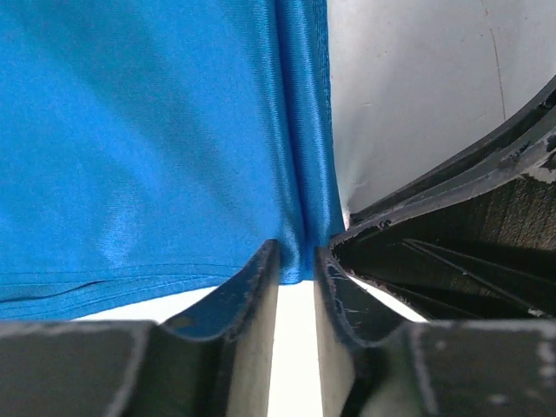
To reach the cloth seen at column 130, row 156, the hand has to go left.
